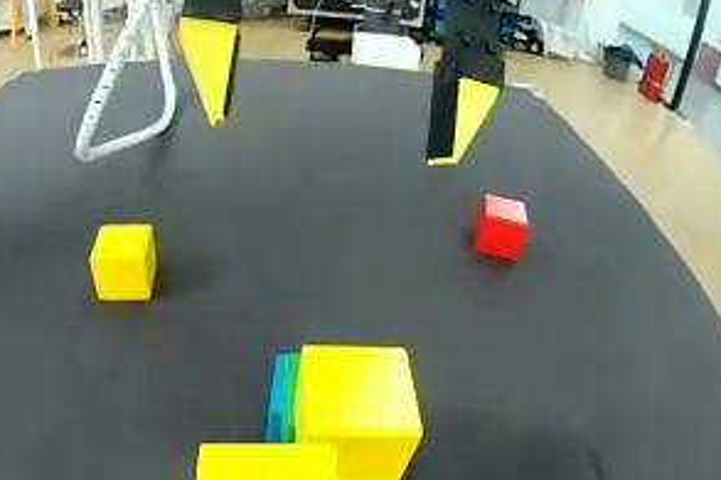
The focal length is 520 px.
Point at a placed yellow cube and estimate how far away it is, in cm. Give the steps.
Pixel: (358, 412)
Edge pixels: (294, 416), (419, 416)
Apparent span = 419 - 294 = 125 px
True span: about 3.2 cm
Depth = focal length * true span / apparent span = 520 * 3.2 / 125 = 13.3 cm
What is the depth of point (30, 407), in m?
0.224
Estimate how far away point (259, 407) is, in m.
0.234
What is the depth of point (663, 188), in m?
2.106
